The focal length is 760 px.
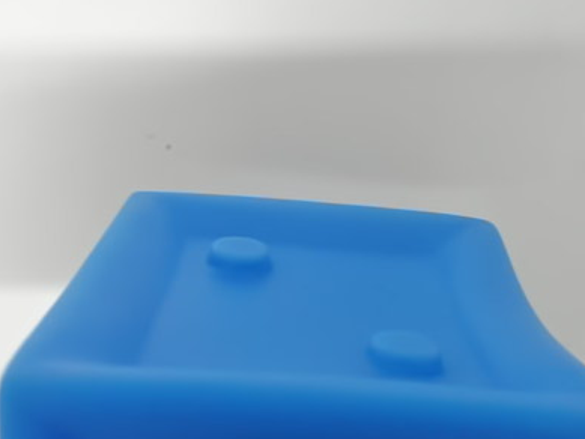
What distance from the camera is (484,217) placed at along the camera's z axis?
0.481 feet

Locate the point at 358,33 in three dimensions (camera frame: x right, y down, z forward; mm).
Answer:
(12, -34, 137)

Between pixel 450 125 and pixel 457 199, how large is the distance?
15 mm

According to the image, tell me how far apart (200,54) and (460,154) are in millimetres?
52

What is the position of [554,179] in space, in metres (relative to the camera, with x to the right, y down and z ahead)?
(0.050, -0.008, 0.144)

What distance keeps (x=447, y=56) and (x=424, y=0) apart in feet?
0.035

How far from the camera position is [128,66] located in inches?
5.54

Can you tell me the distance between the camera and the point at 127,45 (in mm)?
140

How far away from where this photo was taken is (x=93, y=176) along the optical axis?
0.485 feet

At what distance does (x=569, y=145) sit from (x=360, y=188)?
0.040 m

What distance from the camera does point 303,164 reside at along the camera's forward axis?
14.5cm

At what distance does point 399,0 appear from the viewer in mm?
135

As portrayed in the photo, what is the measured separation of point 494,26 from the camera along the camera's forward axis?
0.444 ft

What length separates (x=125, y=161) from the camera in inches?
5.77

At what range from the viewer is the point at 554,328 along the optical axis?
0.503 feet

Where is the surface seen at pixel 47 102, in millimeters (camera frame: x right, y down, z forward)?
(-46, -22, 144)

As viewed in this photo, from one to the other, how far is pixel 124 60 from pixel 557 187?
0.085 metres
